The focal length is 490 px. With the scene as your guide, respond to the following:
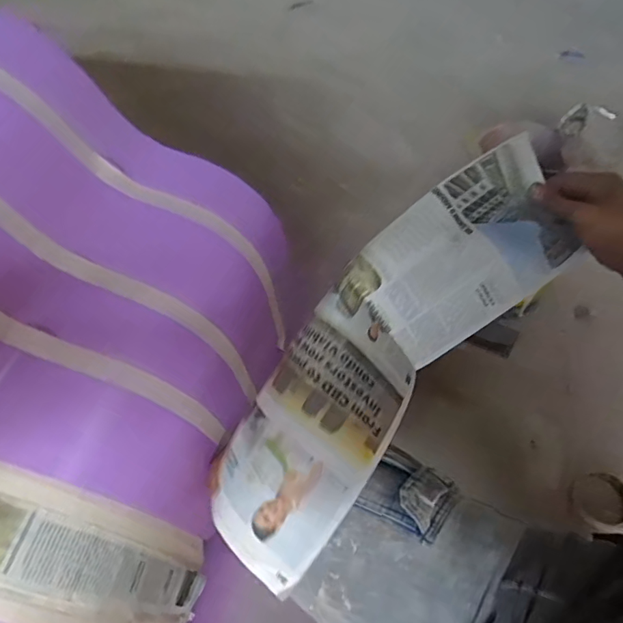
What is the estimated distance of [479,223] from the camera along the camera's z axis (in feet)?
1.723

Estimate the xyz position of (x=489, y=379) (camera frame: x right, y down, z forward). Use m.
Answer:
(0.321, 0.123, 0.888)

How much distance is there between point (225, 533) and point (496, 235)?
16.03 inches

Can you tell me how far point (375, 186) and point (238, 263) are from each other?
63.2cm

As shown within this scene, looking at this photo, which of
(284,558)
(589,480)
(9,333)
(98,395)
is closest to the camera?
(284,558)

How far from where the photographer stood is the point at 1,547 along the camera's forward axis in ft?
1.404

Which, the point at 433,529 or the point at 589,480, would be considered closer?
the point at 433,529

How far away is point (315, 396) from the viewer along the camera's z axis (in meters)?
0.471

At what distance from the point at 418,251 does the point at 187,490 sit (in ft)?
1.254

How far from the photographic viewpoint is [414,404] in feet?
2.806

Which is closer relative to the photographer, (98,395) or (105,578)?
(105,578)

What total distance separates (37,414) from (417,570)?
42.0cm

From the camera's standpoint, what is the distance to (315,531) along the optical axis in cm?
44.4

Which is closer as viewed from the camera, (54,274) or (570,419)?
(54,274)

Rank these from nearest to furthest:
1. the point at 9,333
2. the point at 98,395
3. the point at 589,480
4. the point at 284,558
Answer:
the point at 284,558, the point at 9,333, the point at 98,395, the point at 589,480

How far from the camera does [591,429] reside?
0.832 metres

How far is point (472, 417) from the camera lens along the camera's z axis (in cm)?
85.3

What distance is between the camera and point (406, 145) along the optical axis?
1.339 metres

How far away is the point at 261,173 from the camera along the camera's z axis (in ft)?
4.985

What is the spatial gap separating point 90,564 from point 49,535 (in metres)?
0.047

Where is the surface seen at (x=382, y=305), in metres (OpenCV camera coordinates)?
(0.075, -0.007, 0.514)

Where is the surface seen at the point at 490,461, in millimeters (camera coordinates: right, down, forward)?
(302, 254, 834)

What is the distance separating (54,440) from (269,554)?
0.267 m
